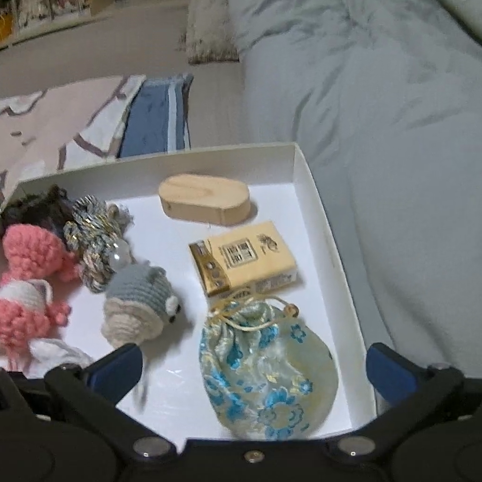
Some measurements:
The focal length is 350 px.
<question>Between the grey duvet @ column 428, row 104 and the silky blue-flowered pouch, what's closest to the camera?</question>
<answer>the silky blue-flowered pouch</answer>
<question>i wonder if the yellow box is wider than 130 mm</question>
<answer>no</answer>
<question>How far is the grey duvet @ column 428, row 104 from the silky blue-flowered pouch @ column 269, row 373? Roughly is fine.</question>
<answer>244 mm</answer>
